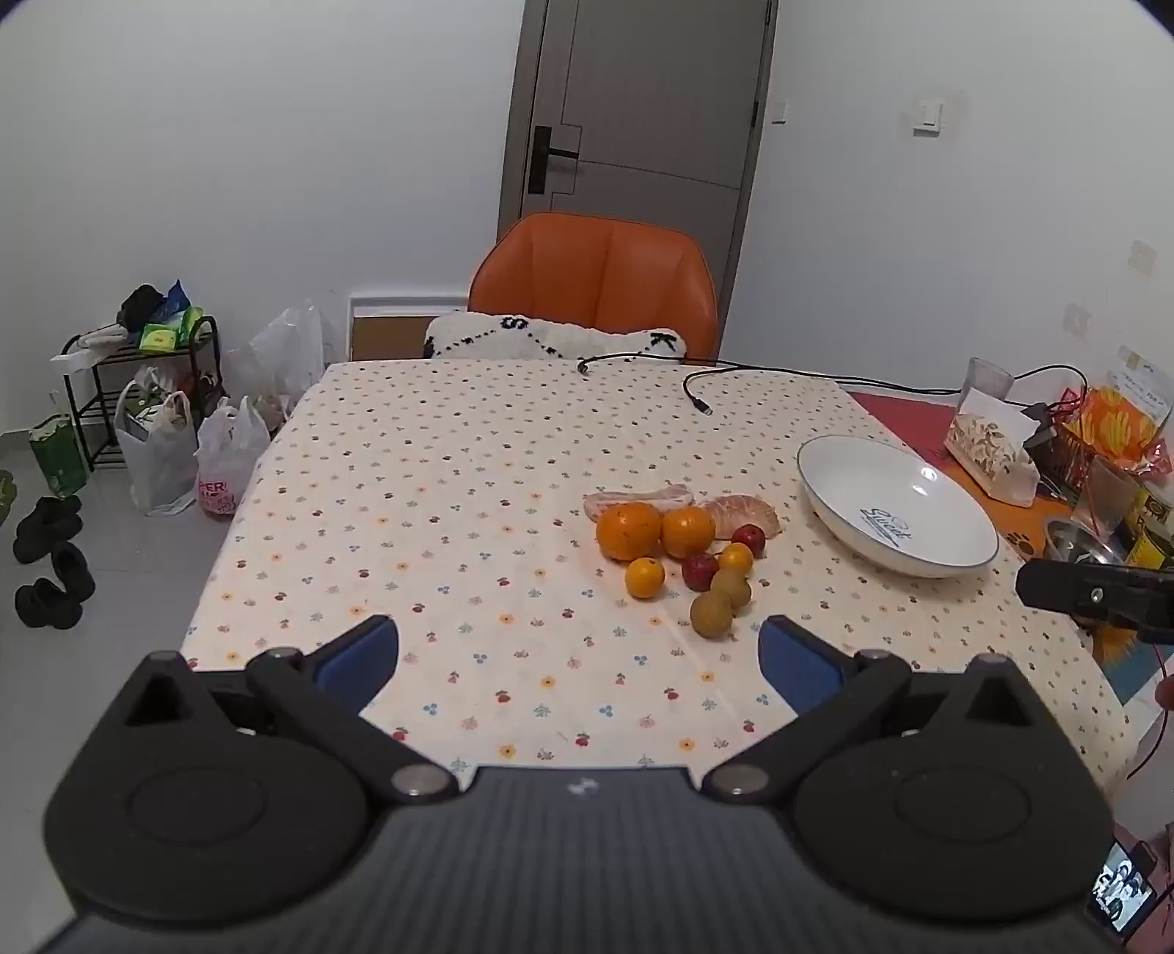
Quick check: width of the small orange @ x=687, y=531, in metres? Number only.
0.038
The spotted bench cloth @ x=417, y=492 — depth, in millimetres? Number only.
405
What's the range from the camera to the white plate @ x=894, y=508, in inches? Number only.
18.2
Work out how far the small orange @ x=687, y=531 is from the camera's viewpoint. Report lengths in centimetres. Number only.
35.9
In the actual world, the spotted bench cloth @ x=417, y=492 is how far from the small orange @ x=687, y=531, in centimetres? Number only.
20.2
